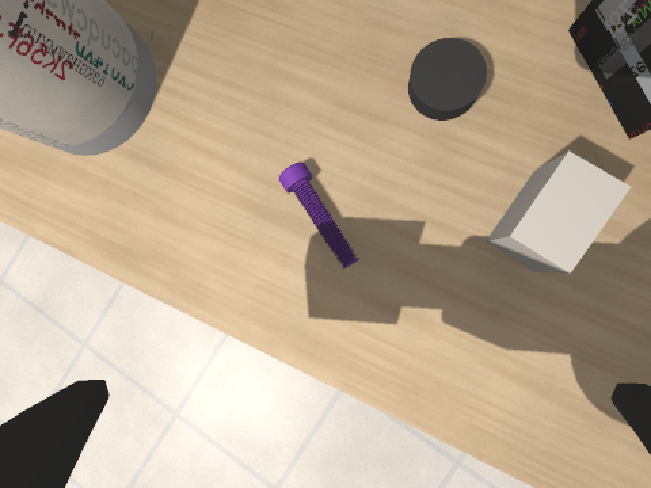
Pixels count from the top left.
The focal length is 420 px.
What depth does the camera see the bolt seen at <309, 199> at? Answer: ~0.165m
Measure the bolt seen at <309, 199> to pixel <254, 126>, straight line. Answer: ~0.043m
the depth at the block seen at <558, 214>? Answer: ~0.135m
